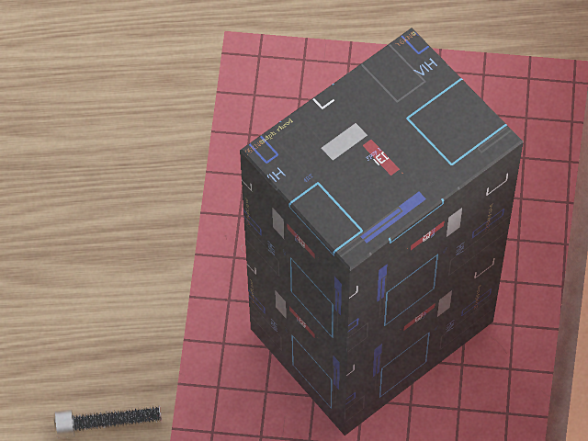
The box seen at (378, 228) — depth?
roughly 89.2 centimeters
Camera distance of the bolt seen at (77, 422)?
roughly 103.4 centimeters
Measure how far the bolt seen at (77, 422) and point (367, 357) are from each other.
roughly 14.2 centimeters
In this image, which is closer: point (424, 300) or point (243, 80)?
point (424, 300)
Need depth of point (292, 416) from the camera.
roughly 104.3 centimeters
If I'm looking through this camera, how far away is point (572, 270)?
roughly 99.8 centimeters
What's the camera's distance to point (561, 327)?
roughly 102.9 centimeters
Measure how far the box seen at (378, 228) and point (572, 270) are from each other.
roughly 13.9 centimeters
